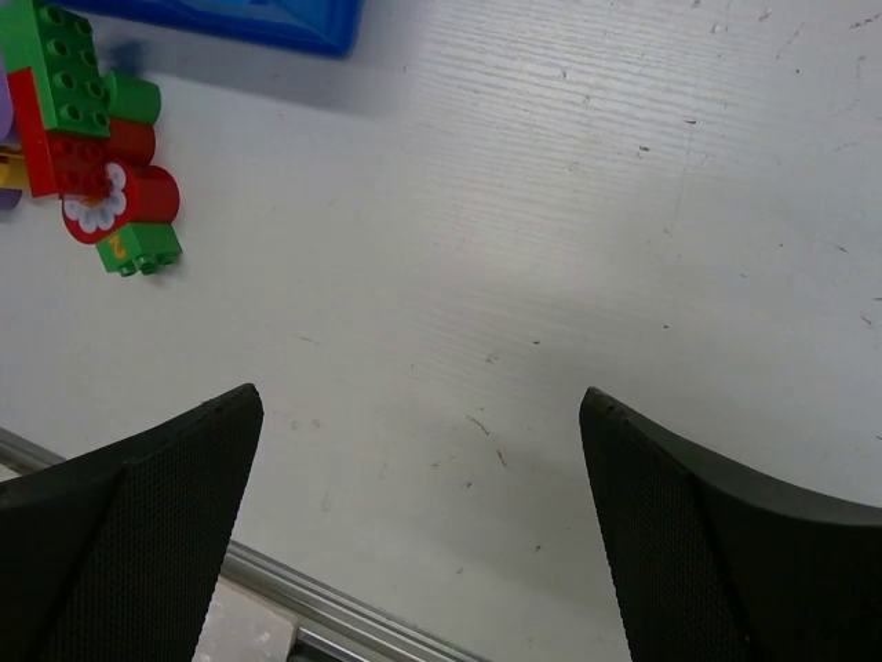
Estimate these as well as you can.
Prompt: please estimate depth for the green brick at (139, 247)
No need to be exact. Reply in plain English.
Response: Roughly 31 cm from the viewpoint.

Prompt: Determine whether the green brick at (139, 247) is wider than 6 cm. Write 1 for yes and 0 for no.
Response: 0

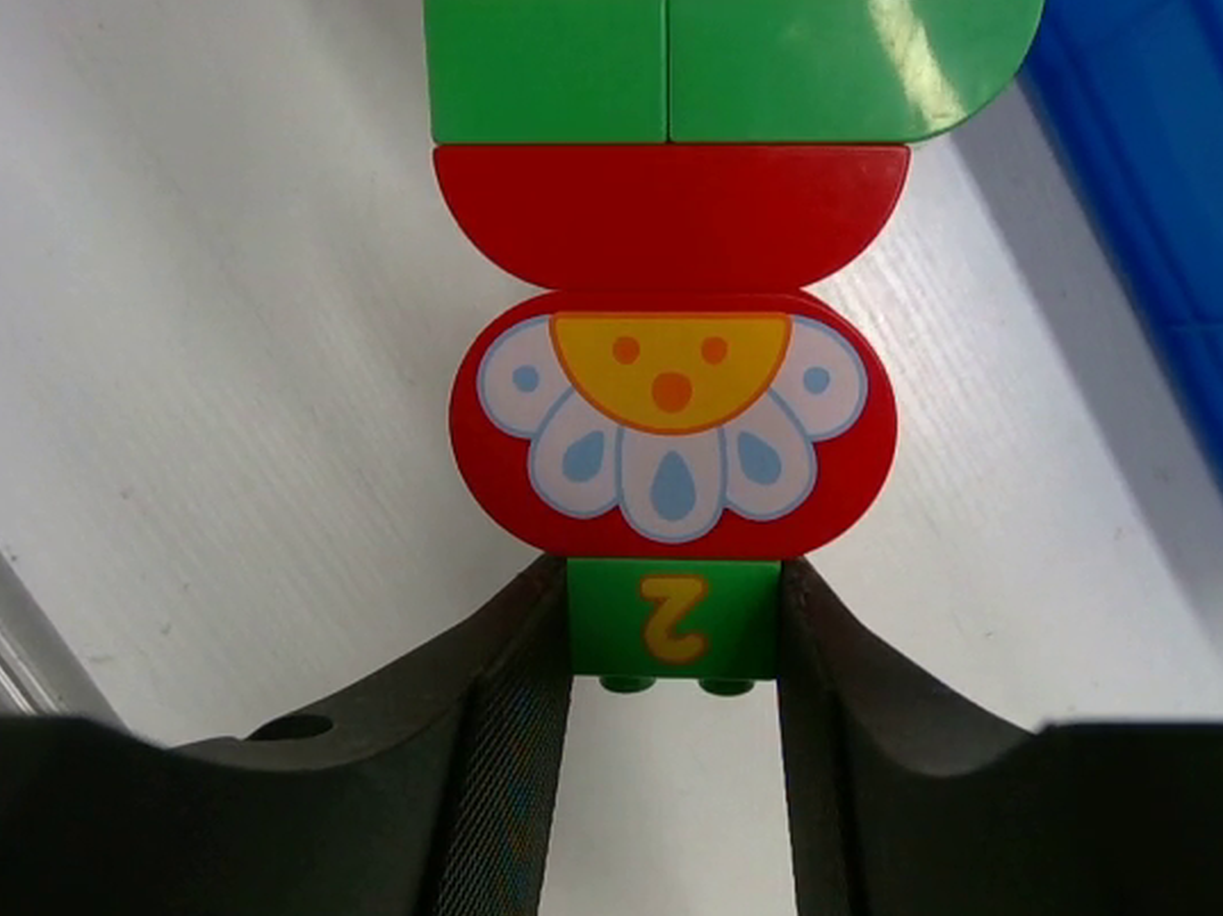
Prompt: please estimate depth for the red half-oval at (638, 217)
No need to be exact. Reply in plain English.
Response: Roughly 12 cm from the viewpoint.

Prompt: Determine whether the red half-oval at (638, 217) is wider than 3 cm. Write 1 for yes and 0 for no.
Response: 0

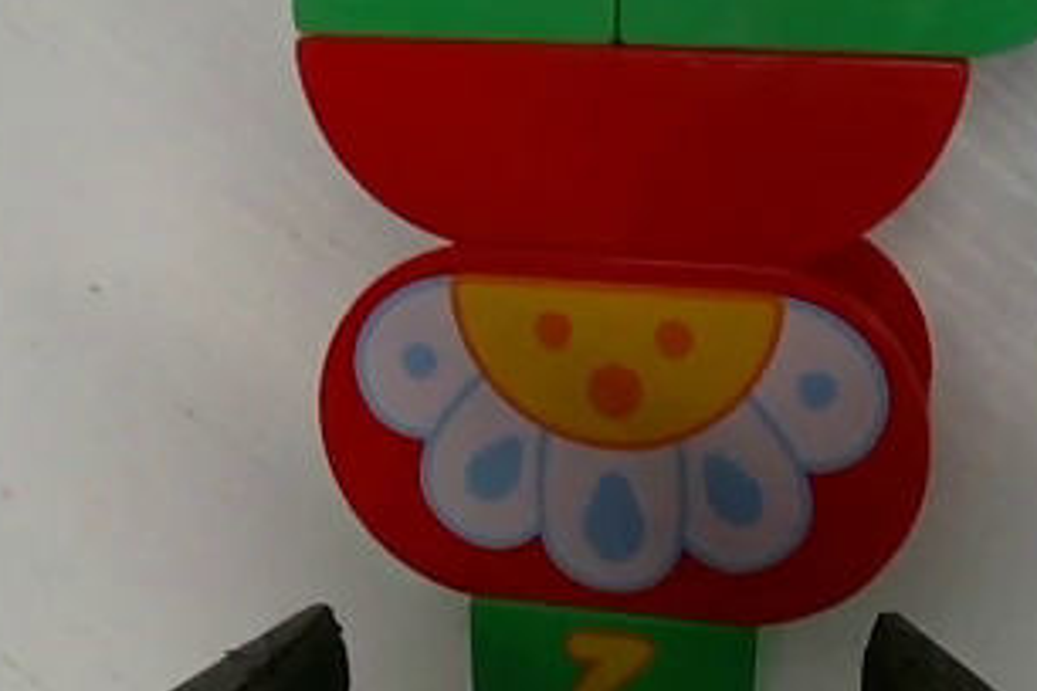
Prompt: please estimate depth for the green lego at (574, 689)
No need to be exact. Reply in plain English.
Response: Roughly 15 cm from the viewpoint.

